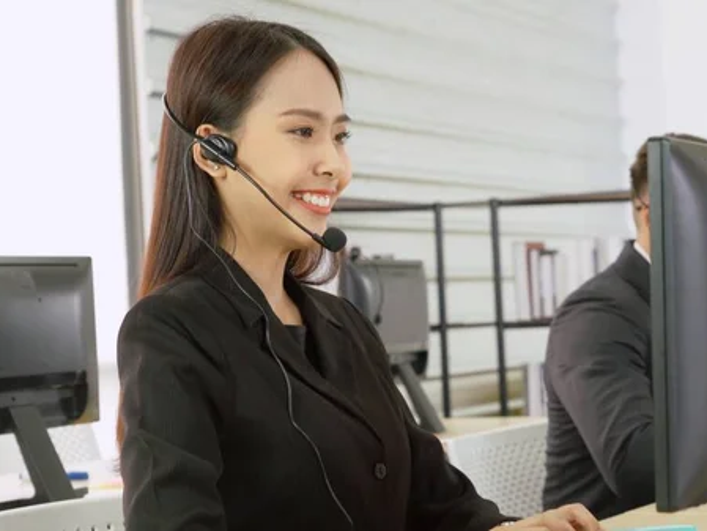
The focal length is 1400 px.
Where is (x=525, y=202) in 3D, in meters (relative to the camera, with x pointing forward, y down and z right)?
(5.19, -0.23, 0.64)

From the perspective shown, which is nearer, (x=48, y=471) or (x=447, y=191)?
(x=48, y=471)

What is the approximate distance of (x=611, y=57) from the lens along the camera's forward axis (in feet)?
22.6

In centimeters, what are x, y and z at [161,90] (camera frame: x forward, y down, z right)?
(450, -56, -61)

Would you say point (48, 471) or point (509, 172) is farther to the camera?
point (509, 172)

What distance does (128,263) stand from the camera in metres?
4.60

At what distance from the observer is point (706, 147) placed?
57.8 inches

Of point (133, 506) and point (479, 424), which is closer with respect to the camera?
point (133, 506)

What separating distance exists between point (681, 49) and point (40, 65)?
339 centimetres

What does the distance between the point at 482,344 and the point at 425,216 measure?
0.70m

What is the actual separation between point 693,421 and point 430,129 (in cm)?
420

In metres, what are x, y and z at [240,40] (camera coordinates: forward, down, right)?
(1.74, -0.28, -0.14)

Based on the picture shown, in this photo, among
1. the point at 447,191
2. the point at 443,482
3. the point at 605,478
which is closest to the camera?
the point at 443,482

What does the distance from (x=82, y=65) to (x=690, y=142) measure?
11.0ft

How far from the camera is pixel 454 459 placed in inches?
109

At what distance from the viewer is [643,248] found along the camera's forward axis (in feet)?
9.13

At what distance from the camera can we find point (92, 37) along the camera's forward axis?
15.0ft

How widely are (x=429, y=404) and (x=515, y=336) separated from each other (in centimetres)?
196

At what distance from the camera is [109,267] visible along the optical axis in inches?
180

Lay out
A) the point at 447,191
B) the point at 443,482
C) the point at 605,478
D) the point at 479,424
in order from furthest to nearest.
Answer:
1. the point at 447,191
2. the point at 479,424
3. the point at 605,478
4. the point at 443,482

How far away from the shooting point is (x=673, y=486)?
1.47 meters

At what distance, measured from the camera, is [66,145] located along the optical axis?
4.47 metres

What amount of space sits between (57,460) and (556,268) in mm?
2972
